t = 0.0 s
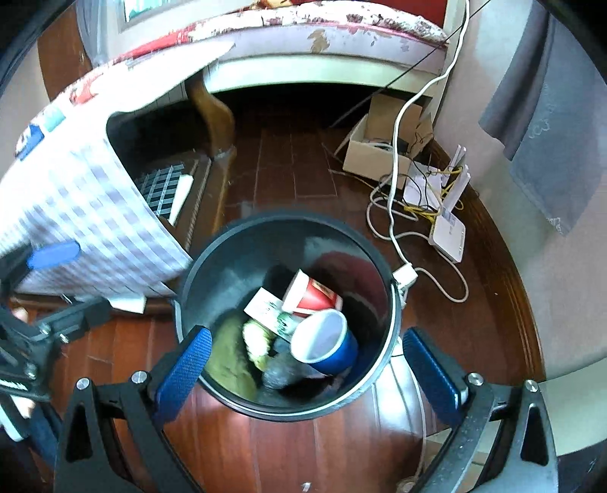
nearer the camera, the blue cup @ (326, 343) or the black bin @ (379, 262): The black bin
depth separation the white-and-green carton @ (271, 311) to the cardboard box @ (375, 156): 226 mm
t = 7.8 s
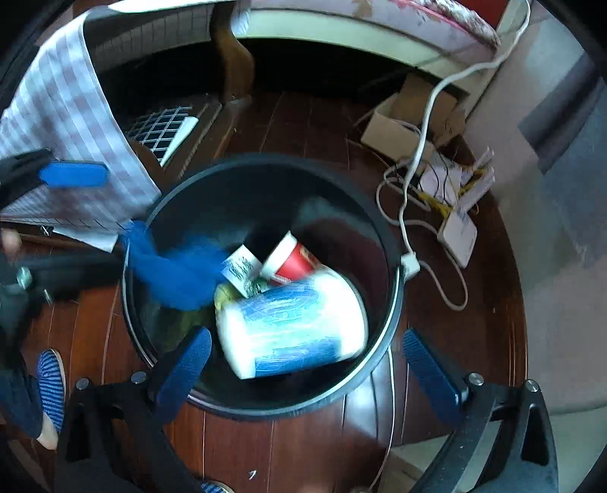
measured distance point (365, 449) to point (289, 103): 965 mm
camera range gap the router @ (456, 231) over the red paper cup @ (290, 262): 189 mm
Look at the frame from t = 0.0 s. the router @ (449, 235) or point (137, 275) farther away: The router @ (449, 235)
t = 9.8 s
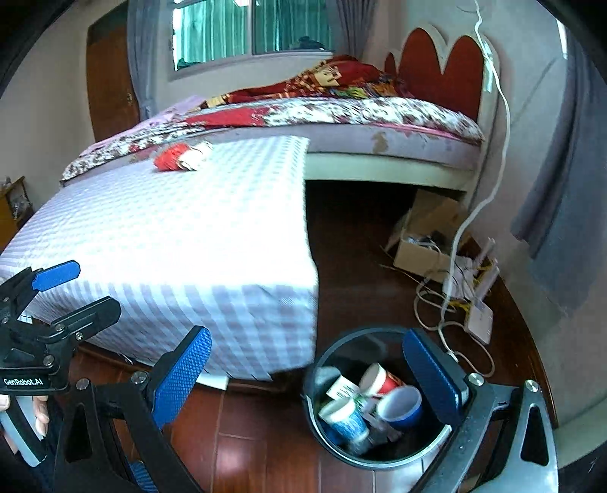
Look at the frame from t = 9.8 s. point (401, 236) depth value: 781 mm
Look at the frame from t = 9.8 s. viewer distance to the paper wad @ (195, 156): 415 mm
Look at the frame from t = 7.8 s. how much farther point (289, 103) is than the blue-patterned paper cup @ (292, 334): 533 mm
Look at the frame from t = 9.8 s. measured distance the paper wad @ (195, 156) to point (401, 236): 694 mm
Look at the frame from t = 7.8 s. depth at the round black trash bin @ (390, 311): 168 mm
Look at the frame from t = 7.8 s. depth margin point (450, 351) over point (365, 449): 90 mm
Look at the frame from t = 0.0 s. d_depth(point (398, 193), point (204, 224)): 159 mm
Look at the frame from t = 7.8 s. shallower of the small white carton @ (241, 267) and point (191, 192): Point (191, 192)
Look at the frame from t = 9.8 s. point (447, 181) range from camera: 744 mm
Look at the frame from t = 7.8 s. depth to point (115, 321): 345 mm
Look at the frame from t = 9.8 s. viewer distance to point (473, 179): 722 mm
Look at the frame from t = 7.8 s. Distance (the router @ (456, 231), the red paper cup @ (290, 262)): 432 mm
